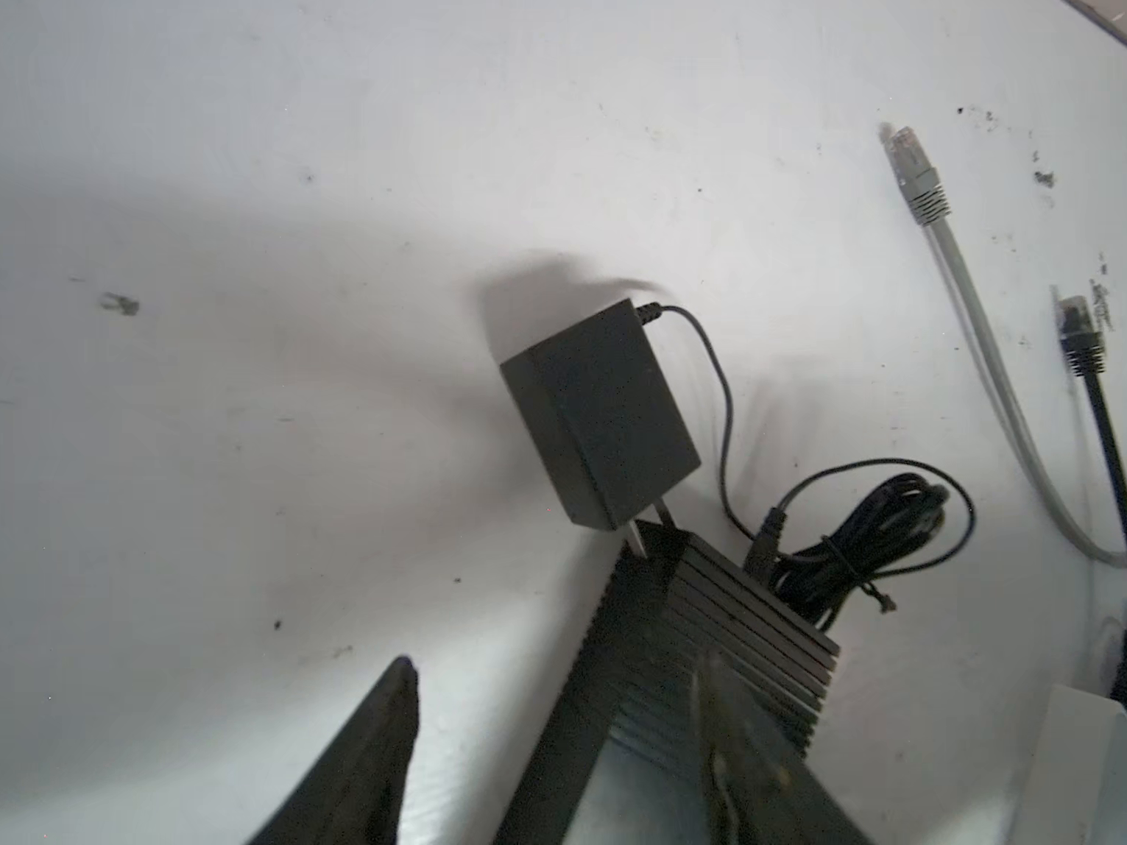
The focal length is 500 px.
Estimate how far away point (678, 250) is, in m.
0.176
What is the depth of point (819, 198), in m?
0.213
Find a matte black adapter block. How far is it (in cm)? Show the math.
Position in the image: (588, 386)
Opposite edges: (563, 330), (645, 509)
Size in the image = √((645 - 563)² + (509 - 330)²) = 197 px
True size ≈ 4.8 cm
Distance from the camera = focal length · true size / size in the image = 500 · 4.8 / 197 = 12.2 cm
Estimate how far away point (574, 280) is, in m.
0.157
